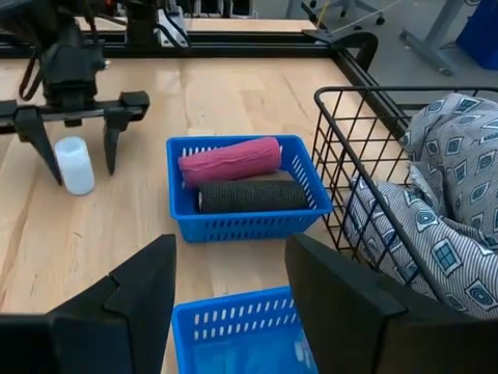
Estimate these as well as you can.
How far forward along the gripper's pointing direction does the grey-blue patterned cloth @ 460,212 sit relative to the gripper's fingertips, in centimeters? 17.0
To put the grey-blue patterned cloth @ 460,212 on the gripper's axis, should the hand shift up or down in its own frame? down
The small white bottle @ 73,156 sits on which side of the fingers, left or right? left
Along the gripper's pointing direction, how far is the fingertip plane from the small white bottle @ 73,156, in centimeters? 25.3
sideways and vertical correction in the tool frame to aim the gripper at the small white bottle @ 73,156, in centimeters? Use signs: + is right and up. -14.8, -3.8
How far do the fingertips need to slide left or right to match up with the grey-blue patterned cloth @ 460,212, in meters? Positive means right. 0.217
